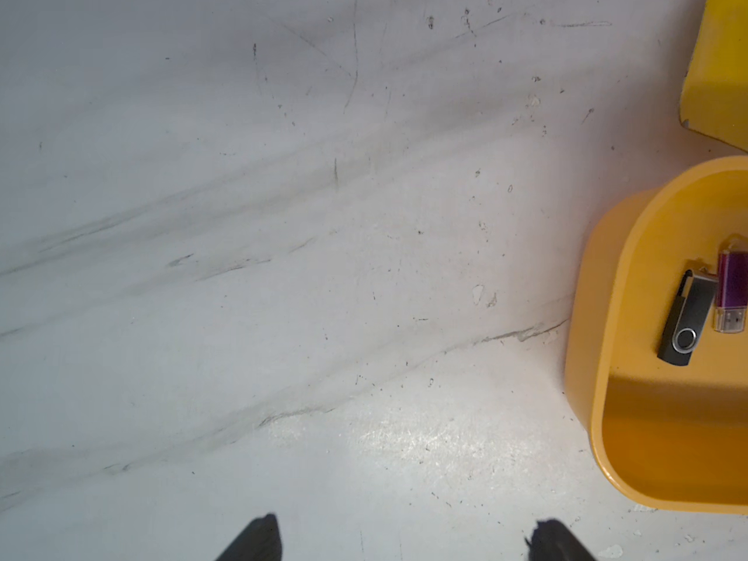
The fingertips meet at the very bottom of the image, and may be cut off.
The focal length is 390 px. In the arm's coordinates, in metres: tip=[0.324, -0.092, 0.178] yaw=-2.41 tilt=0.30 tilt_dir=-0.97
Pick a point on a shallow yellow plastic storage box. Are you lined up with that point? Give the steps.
Shallow yellow plastic storage box: at (718, 434)
Spot straight below the gripper: (403, 357)
Error right in the picture ≈ 0.212 m
Error up in the picture ≈ -0.052 m
Picture right, in the arm's axes = (cos(yaw), sin(yaw)) = (cos(-2.41), sin(-2.41)) = (-0.744, -0.668)
Picture up, in the arm's axes = (-sin(yaw), cos(yaw)) = (0.668, -0.744)
Move = error right · picture right + error up · picture up = 0.212 · (-0.744, -0.668) + (-0.052) · (0.668, -0.744) = (-0.192, -0.103) m
New position = tip + move = (0.324, -0.092) + (-0.192, -0.103) = (0.132, -0.195) m
Distance to move = √((-0.192)² + (-0.103)²) = 0.218 m
Lined up (within 0.02 m)? 0.218 ≥ 0.02, so no
